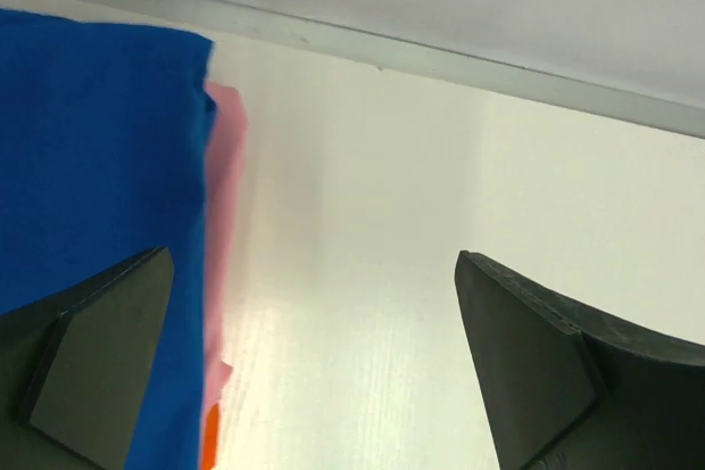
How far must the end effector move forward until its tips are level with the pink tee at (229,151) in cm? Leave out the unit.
9.3
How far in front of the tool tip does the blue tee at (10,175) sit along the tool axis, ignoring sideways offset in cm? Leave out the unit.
5.7
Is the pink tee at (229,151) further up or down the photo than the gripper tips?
up
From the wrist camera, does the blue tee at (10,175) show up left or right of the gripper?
left
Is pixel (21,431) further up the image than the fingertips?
no
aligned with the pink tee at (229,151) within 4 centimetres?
no
